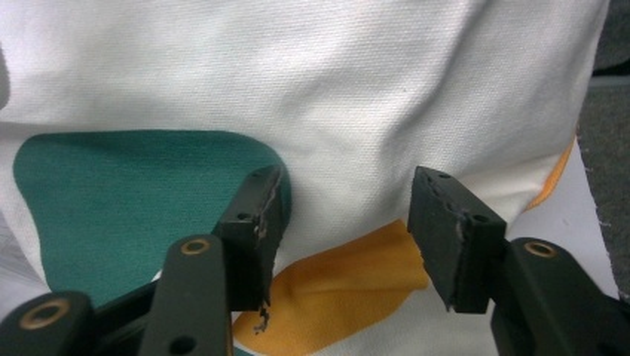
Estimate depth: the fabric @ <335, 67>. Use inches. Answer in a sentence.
The camera is separated from the fabric @ <335, 67> by 4.4 inches.

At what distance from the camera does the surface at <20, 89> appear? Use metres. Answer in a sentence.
The distance from the camera to the surface at <20, 89> is 0.125 metres.

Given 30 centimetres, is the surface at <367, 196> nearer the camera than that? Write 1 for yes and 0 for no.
1

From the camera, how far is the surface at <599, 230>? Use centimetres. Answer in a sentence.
Relative to the camera, the surface at <599, 230> sits at a depth of 19.4 centimetres.

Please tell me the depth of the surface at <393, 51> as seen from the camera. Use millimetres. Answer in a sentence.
The distance between the lens and the surface at <393, 51> is 111 millimetres.

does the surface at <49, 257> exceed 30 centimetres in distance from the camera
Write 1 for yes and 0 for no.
0

